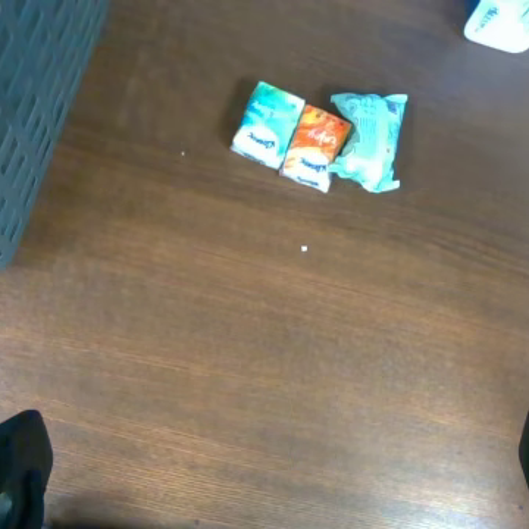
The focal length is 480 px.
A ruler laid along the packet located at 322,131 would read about three inches.
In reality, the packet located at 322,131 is two inches wide.
